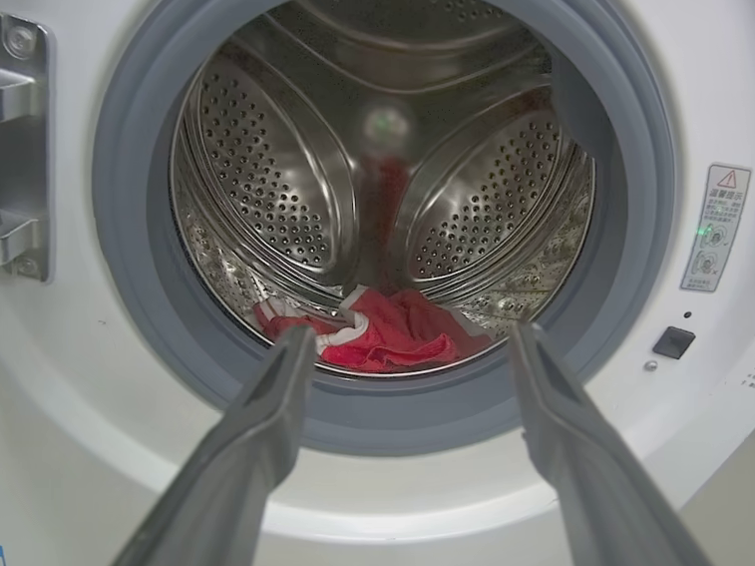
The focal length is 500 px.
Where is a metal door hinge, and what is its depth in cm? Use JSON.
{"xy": [1, 103], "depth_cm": 22.6}
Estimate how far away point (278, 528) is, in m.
0.407
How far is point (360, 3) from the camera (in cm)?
54.0
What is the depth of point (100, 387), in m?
0.346
